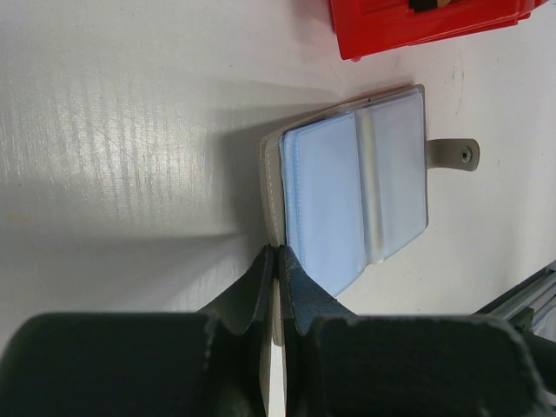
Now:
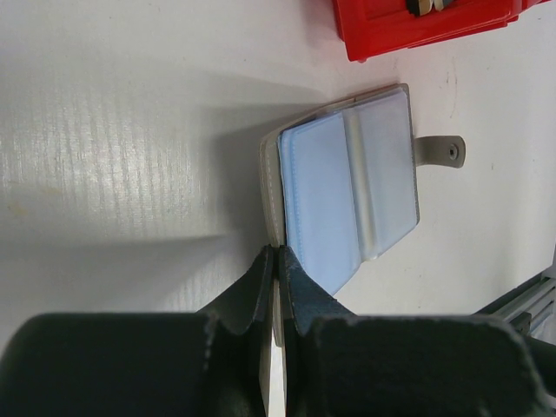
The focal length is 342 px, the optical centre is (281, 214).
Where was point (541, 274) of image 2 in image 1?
[546, 268]
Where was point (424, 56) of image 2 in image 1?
[428, 51]
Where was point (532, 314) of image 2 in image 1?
[534, 309]
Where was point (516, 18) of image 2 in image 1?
[528, 15]
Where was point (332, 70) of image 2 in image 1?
[327, 71]
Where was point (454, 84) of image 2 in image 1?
[461, 79]
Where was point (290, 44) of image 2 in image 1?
[281, 45]
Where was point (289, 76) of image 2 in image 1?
[280, 79]
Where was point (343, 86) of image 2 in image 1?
[340, 87]
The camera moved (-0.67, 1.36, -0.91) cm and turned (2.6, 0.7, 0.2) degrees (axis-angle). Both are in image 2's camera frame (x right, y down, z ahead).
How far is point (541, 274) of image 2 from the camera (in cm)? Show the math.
Match in image 1: (546, 268)
Lens distortion: small
With the camera's turn undone = (546, 268) rotated by (-2.6, -0.7, -0.2) degrees = (542, 283)
Shift in y = 283 - 274 = 9 px, too small to triangulate
Depth ~ 62.4 cm
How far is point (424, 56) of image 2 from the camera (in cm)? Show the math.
Match in image 1: (428, 51)
Lens distortion: small
With the camera's turn undone = (428, 51) rotated by (-2.6, -0.7, -0.2) degrees = (420, 70)
Shift in y = 70 - 56 = 14 px
Pixels from centre = 70 - 214 = -144 px
Depth = (focal length * move down - pixels from centre * move ahead) / shift = (342 * 1.36 - (-144) * (-0.91)) / 14 = (465.12 - 131.04) / 14 = 334.08 / 14 = 23.9 cm
